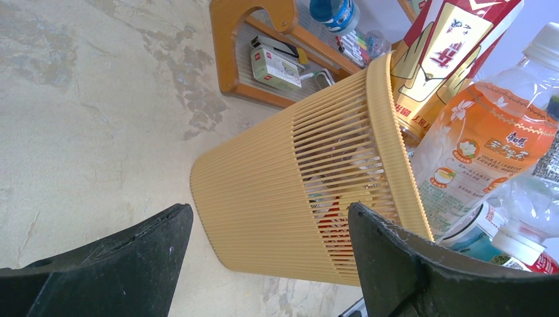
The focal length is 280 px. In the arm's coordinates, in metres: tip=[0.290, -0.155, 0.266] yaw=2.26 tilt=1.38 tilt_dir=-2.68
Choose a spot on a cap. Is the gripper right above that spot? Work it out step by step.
Cap: pixel (511, 242)
Going straight down, the gripper lands at: (91, 249)
Offset right in the image: about 0.195 m
Offset up in the image: about -0.004 m
Image right, in the arm's axes = (cos(yaw), sin(yaw)) = (cos(2.26), sin(2.26)) = (-0.636, 0.772)
Image up, in the arm's axes = (-sin(yaw), cos(yaw)) = (-0.772, -0.636)
Move = offset right * image right + offset up * image up = 0.195 * (-0.636, 0.772) + (-0.004) * (-0.772, -0.636) = (-0.121, 0.153) m
Goal = tip + move = (0.290, -0.155) + (-0.121, 0.153) = (0.169, -0.002) m
Length of the move = sqrt((-0.121)^2 + 0.153^2) = 0.195 m
Lined up (within 0.02 m)? 0.195 >= 0.02, so no
